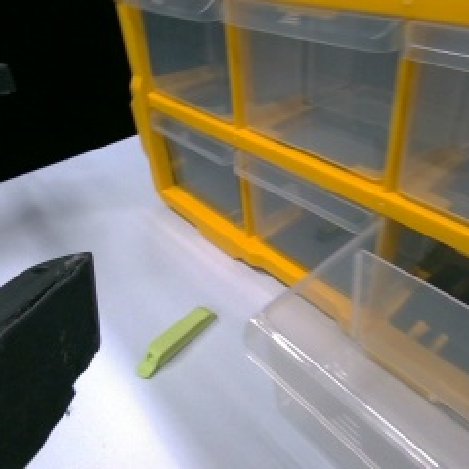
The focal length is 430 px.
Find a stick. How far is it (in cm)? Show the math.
Pixel: (172, 342)
Edges: (136, 373), (208, 309)
Size in the image = √((208 − 136)² + (373 − 309)²) = 96 px
Actual size ≈ 6.5 cm
Depth = focal length × actual size / size in the image = 430 × 6.5 / 96 = 29.1 cm
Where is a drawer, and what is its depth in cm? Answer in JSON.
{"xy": [395, 342], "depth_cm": 23.4}
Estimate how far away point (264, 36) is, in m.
0.240
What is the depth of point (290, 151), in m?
0.265
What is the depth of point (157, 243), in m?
0.396
